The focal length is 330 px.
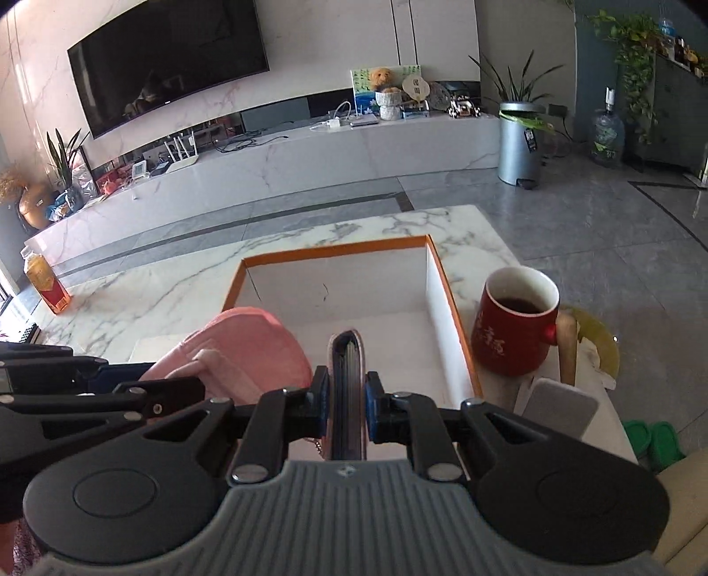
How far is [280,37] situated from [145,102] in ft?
2.71

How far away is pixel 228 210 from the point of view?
1692 mm

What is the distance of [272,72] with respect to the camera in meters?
1.42

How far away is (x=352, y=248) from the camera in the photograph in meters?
0.35

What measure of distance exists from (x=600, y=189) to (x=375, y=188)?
129.8 cm

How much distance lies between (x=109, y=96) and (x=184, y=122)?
54.2cm

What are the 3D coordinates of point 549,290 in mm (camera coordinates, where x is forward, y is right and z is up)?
(290, 200, 10)

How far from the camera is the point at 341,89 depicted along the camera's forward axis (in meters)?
1.55

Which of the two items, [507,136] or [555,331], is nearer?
[555,331]

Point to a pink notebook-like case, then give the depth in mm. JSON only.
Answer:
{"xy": [346, 368], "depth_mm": 130}

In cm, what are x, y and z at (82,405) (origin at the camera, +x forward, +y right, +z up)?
(9.0, -10.1, -4.0)

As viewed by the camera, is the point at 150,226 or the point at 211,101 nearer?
the point at 211,101

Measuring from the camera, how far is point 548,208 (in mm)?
1289

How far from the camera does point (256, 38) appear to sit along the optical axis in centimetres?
121.4

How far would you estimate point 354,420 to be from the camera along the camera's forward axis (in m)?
0.12

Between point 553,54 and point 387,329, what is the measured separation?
217.9cm

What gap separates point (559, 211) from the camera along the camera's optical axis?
1256 mm

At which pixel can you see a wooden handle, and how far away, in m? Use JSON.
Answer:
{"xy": [567, 350], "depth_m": 0.250}

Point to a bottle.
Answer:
(44, 284)

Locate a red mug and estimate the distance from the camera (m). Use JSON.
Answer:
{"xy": [516, 330], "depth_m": 0.279}

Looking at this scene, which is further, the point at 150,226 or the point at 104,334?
the point at 150,226

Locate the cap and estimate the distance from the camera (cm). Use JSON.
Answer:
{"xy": [248, 350], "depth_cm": 18.1}
